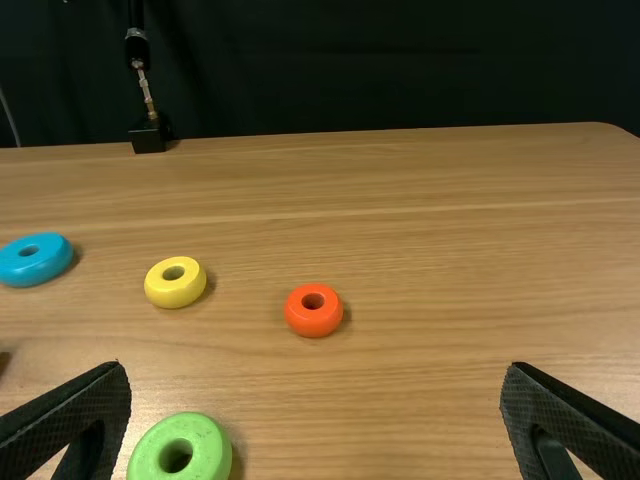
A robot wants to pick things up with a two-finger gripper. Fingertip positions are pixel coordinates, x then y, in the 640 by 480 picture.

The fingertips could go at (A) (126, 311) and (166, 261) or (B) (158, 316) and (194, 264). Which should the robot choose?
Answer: B

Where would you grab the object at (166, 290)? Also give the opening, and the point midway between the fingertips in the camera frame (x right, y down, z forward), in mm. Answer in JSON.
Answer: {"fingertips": [[135, 303], [219, 275]], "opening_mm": 70, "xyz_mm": [-113, 40, 325]}

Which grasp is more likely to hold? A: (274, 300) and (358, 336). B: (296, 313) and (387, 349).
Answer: A

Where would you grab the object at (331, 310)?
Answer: [[271, 319], [357, 315]]

